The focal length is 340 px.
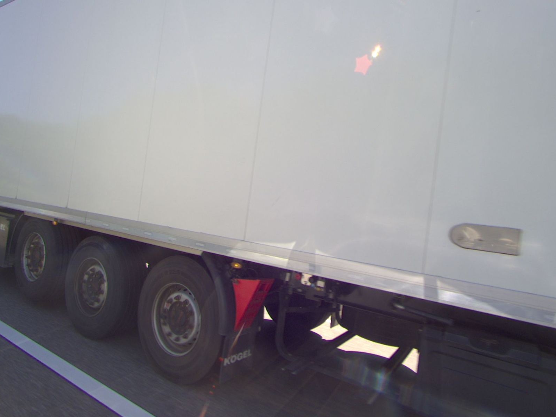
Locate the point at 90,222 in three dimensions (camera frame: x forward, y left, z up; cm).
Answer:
(352, 188, -13)

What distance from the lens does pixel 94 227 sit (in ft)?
11.4

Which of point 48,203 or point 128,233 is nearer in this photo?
point 128,233

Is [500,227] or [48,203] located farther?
[48,203]

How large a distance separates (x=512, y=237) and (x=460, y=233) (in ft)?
0.75

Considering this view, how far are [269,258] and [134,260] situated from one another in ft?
5.69

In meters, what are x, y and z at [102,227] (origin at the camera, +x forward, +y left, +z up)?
(3.40, 1.71, -0.18)

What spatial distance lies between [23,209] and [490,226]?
4.99m

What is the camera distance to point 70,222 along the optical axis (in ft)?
12.2

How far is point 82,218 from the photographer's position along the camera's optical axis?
361 cm

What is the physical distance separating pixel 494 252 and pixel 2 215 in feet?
21.4

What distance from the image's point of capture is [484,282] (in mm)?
1676

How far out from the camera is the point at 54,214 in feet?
12.9

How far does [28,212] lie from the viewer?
168 inches

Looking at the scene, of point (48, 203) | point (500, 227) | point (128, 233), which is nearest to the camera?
point (500, 227)

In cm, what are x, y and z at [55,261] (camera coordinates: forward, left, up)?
(403, 257, -59)

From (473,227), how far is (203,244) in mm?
1861

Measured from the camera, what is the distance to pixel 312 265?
6.84 feet

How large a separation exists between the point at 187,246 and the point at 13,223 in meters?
3.26

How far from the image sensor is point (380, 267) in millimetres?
1948

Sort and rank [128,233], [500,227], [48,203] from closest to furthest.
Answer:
[500,227]
[128,233]
[48,203]

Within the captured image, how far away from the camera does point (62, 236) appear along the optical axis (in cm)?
403
